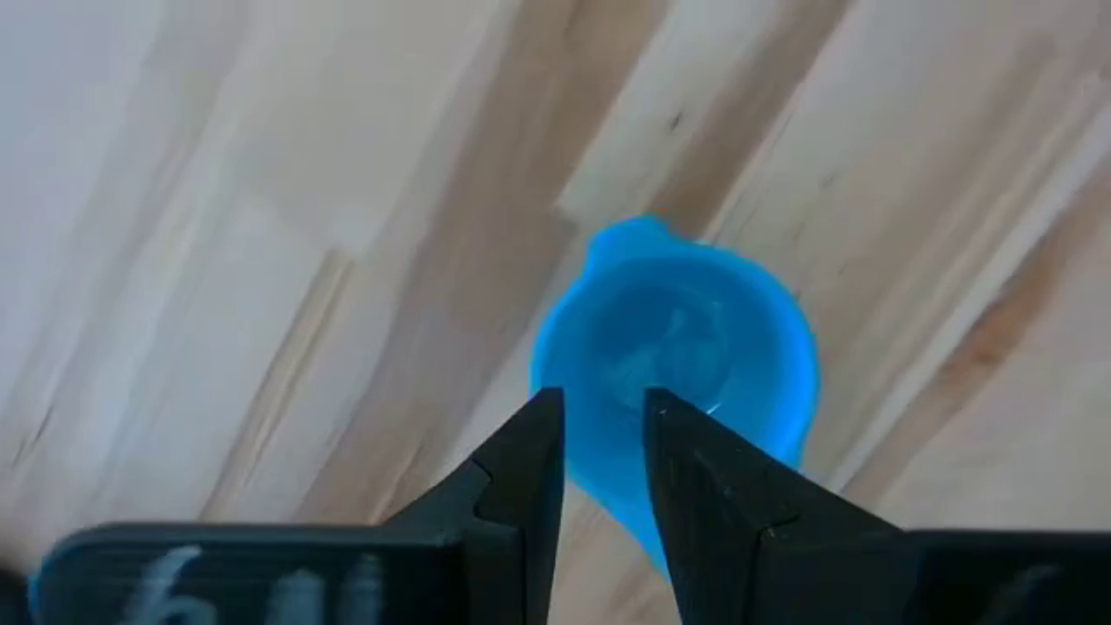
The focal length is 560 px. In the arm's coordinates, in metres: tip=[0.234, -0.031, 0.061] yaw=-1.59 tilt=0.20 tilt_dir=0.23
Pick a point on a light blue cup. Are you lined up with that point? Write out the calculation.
Light blue cup: at (681, 361)
Going straight down, the gripper lands at: (603, 345)
Gap right in the image ≈ 0.024 m
Gap up in the image ≈ -0.005 m
Image right, in the arm's axes = (cos(yaw), sin(yaw)) = (cos(-1.59), sin(-1.59)) = (-0.019, -1.000)
Image up, in the arm's axes = (-sin(yaw), cos(yaw)) = (1.000, -0.019)
Move = gap right × image right + gap up × image up = 0.024 × (-0.019, -1.000) + (-0.005) × (1.000, -0.019) = (-0.005, -0.024) m
Goal = tip + move = (0.234, -0.031) + (-0.005, -0.024) = (0.229, -0.055) m
Length of the move = √((-0.005)² + (-0.024)²) = 0.025 m
Lined up (within 0.02 m)? 0.025 ≥ 0.02, so no
